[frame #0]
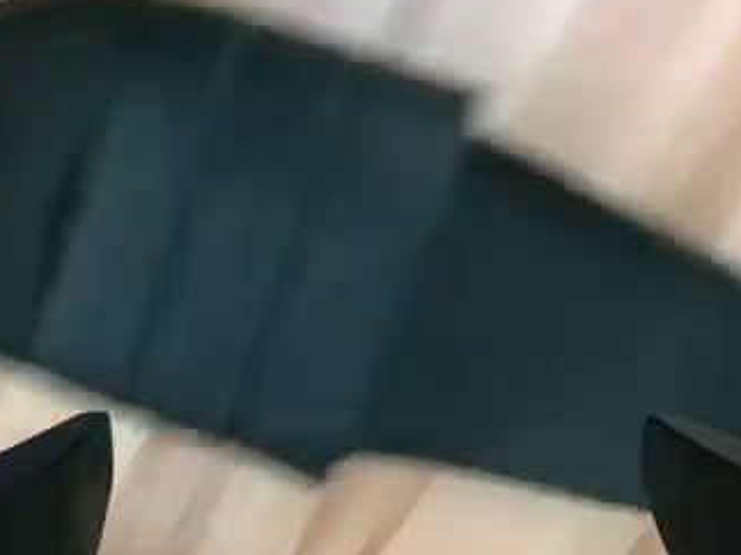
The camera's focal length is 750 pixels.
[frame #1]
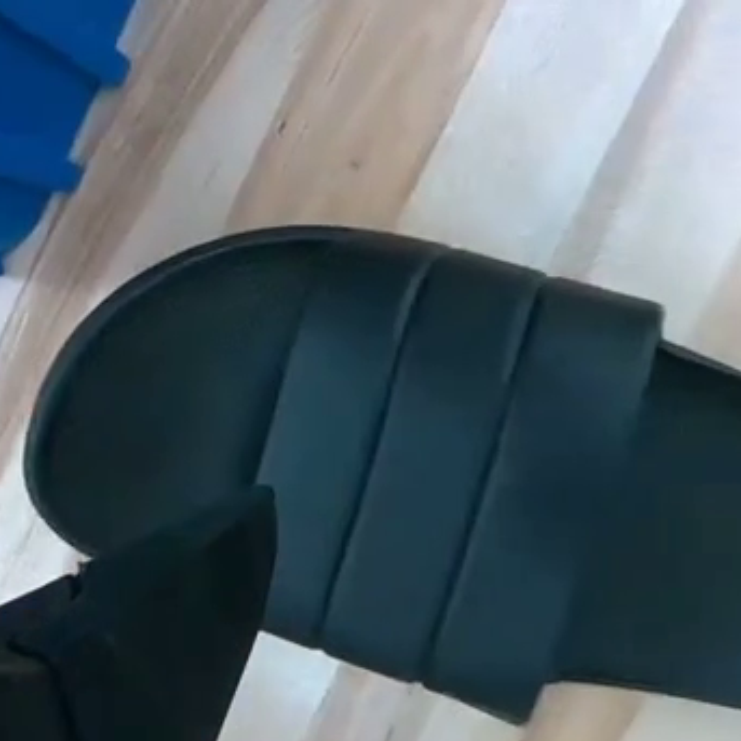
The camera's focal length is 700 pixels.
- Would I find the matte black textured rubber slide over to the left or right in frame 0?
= left
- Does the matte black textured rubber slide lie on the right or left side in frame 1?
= right
